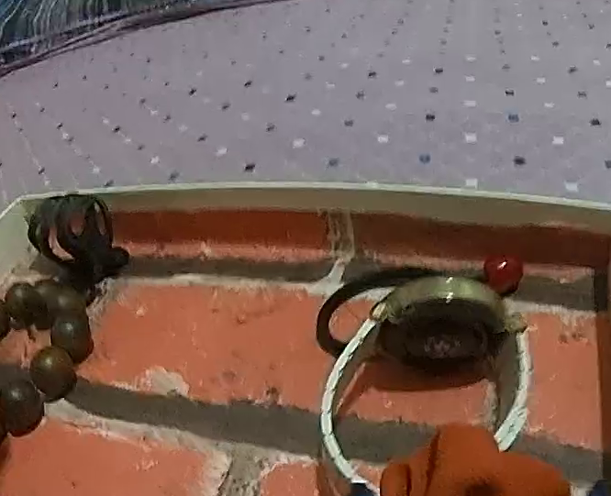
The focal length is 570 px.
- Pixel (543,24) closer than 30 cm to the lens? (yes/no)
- No
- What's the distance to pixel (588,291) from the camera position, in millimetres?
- 209 mm
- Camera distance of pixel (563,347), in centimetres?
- 18.9 cm
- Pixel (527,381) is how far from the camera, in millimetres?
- 156 mm
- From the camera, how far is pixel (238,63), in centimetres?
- 57.3 cm
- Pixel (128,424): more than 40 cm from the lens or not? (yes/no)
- No
